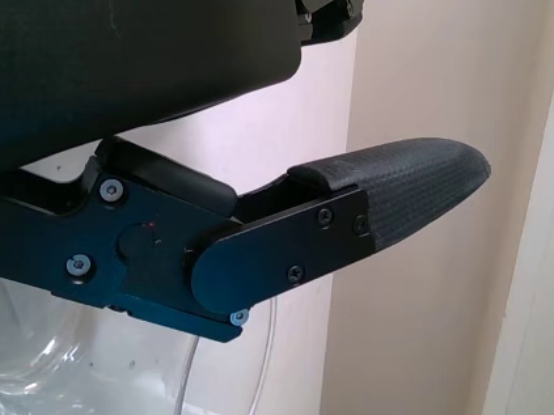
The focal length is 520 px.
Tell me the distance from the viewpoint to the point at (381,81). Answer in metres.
0.590
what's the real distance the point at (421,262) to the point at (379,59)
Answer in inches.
10.2
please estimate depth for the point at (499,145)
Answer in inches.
23.1
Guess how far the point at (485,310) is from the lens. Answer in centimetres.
65.7
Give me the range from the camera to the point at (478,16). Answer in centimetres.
54.7
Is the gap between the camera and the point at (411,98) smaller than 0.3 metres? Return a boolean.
false
